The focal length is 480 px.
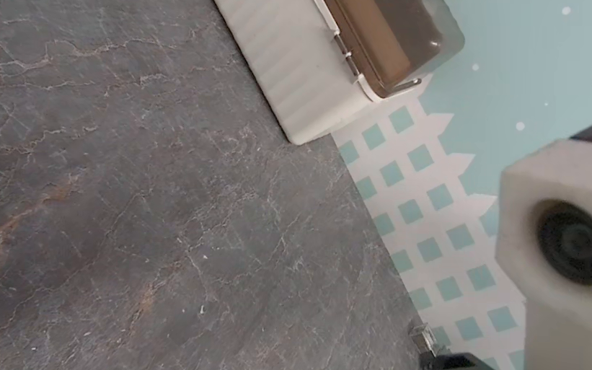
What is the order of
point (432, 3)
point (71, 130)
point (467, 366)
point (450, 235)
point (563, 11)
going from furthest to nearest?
point (450, 235) → point (563, 11) → point (432, 3) → point (71, 130) → point (467, 366)

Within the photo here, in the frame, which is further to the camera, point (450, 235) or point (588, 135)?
point (450, 235)

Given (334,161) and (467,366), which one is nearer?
(467,366)

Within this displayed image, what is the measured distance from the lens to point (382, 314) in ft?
2.067

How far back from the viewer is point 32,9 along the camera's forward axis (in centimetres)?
39.6

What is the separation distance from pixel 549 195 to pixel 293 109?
0.512m

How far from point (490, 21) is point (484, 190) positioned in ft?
0.686

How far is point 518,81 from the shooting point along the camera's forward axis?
0.646 metres

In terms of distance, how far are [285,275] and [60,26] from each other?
12.22 inches

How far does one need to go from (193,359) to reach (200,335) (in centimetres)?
2.0

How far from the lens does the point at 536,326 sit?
5.47 inches

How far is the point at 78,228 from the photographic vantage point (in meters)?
0.344

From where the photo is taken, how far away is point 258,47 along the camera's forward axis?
1.992 feet

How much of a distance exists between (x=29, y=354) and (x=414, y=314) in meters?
0.535

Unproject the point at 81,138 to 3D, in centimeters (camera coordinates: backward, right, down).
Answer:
(-38.0, -17.5, -3.5)

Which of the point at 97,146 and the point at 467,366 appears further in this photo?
the point at 97,146

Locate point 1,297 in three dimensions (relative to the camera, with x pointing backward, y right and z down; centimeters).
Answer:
(-28.5, -18.3, 6.5)

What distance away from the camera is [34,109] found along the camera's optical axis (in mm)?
357

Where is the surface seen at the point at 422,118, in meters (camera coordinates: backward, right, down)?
(-0.714, 0.178, -0.089)

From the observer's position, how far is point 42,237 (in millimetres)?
321

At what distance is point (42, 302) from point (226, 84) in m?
0.339

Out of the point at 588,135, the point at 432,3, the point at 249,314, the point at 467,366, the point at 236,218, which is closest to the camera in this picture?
the point at 588,135

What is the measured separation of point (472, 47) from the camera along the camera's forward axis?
0.667 metres
